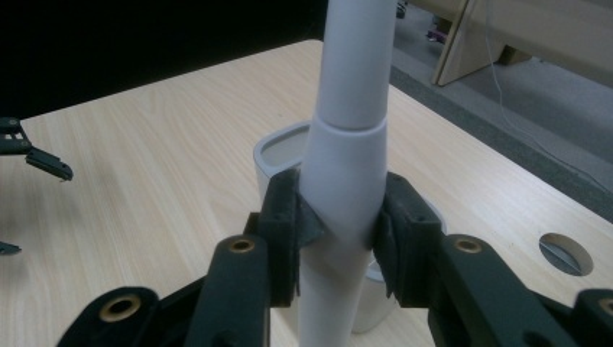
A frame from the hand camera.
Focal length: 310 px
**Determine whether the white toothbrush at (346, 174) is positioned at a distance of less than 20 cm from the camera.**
Yes.

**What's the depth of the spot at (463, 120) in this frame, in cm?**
161.8

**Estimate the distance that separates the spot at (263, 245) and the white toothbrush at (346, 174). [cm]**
2.7

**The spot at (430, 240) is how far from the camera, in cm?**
7.4

